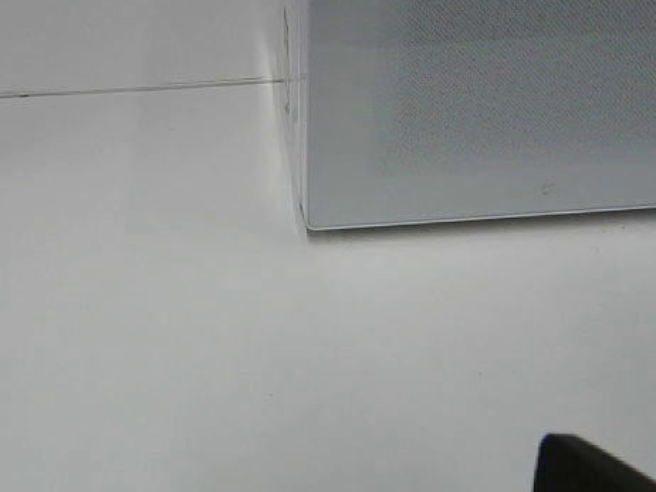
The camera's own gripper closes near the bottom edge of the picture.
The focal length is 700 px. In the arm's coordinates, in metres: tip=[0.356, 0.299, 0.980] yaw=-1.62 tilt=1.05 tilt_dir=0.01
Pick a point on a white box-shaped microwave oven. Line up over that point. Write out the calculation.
White box-shaped microwave oven: at (436, 107)
Where the gripper would land: below the picture
Gap right in the picture: about 0.099 m
Gap up in the picture: about 0.313 m
Picture right, in the arm's axes = (cos(yaw), sin(yaw)) = (cos(-1.62), sin(-1.62)) = (-0.049, -0.999)
Picture up, in the arm's axes = (-sin(yaw), cos(yaw)) = (0.999, -0.049)
Move = gap right * picture right + gap up * picture up = 0.099 * (-0.049, -0.999) + 0.313 * (0.999, -0.049) = (0.308, -0.114) m
New position = tip + move = (0.356, 0.299) + (0.308, -0.114) = (0.664, 0.185) m
Distance to move = sqrt(0.308^2 + (-0.114)^2) = 0.328 m
Already lined up (within 0.02 m)? 0.328 >= 0.02, so no
